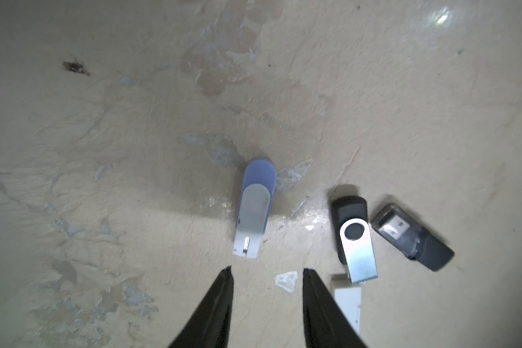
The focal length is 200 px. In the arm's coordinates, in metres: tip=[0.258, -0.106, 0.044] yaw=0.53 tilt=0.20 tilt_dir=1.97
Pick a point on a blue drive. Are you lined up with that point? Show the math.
Blue drive: pixel (256, 208)
Where the gripper would land: (271, 238)
Error right in the picture ≈ -0.009 m
Error up in the picture ≈ 0.025 m
Picture right, in the arm's axes = (cos(yaw), sin(yaw)) = (cos(0.53), sin(0.53)) = (0.863, 0.506)
Picture up, in the arm's axes = (-sin(yaw), cos(yaw)) = (-0.506, 0.863)
Move = error right * picture right + error up * picture up = -0.009 * (0.863, 0.506) + 0.025 * (-0.506, 0.863) = (-0.020, 0.017) m
New position = tip + move = (0.258, -0.106) + (-0.020, 0.017) = (0.238, -0.089) m
Distance to move = sqrt((-0.020)^2 + 0.017^2) = 0.026 m
Lined up (within 0.02 m)? 0.026 >= 0.02, so no
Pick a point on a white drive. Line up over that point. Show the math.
White drive: pixel (346, 299)
Where the gripper would land: (271, 238)
Error right in the picture ≈ 0.051 m
Error up in the picture ≈ -0.041 m
Picture right, in the arm's axes = (cos(yaw), sin(yaw)) = (cos(0.53), sin(0.53)) = (0.863, 0.506)
Picture up, in the arm's axes = (-sin(yaw), cos(yaw)) = (-0.506, 0.863)
Move = error right * picture right + error up * picture up = 0.051 * (0.863, 0.506) + (-0.041) * (-0.506, 0.863) = (0.065, -0.010) m
New position = tip + move = (0.258, -0.106) + (0.065, -0.010) = (0.323, -0.116) m
Distance to move = sqrt(0.065^2 + (-0.010)^2) = 0.066 m
Lined up already (within 0.02 m)? 0.066 >= 0.02, so no
